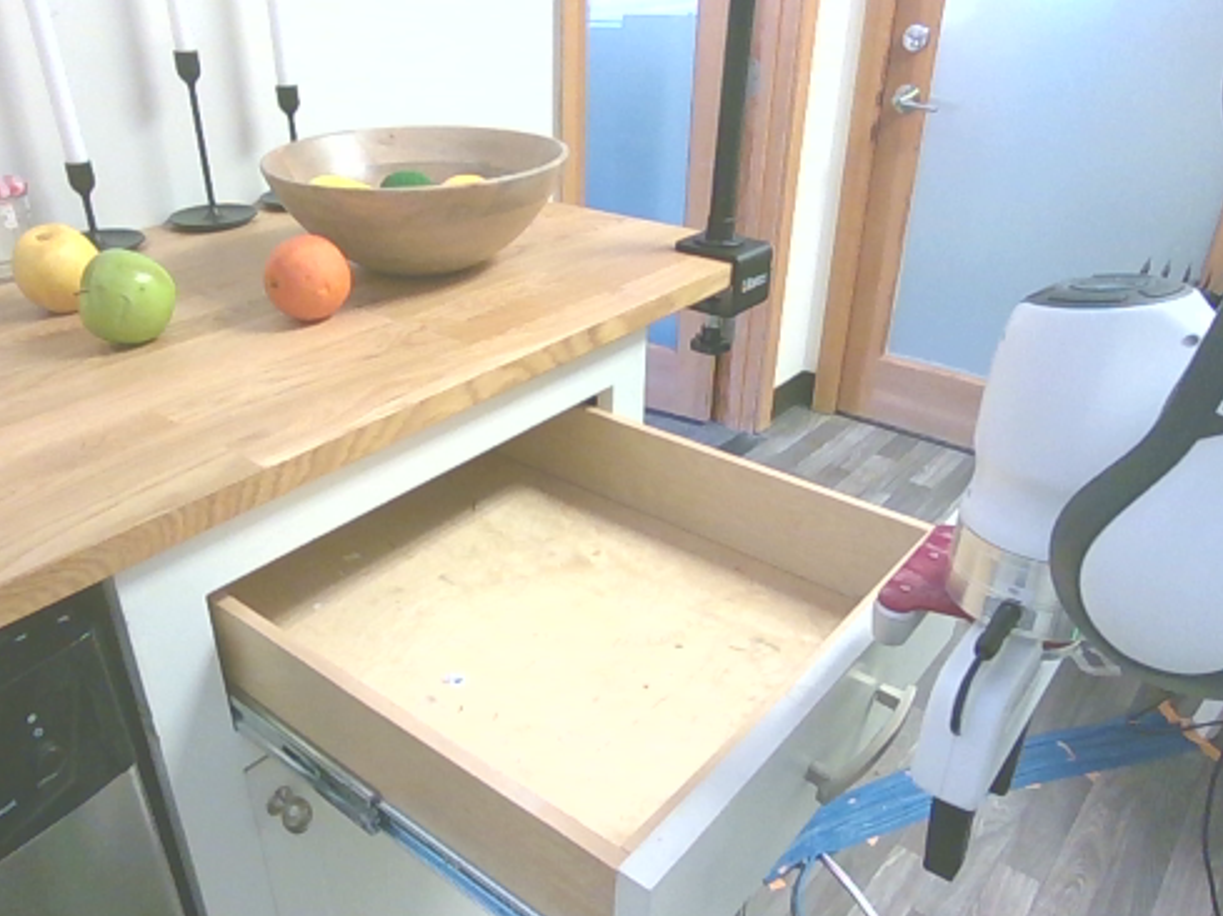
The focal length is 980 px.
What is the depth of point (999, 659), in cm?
49.0
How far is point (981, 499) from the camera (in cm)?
50.3
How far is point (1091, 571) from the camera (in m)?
0.39
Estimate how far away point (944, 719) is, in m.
0.48
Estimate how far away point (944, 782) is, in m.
0.49
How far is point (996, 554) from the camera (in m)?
0.49
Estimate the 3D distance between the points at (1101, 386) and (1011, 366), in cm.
4.0
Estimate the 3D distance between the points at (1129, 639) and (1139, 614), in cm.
1.4
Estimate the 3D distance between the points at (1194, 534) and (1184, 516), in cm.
0.7
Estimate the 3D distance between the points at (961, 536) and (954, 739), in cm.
10.5
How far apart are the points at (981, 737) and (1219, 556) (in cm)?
16.3
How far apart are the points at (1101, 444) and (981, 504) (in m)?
0.07
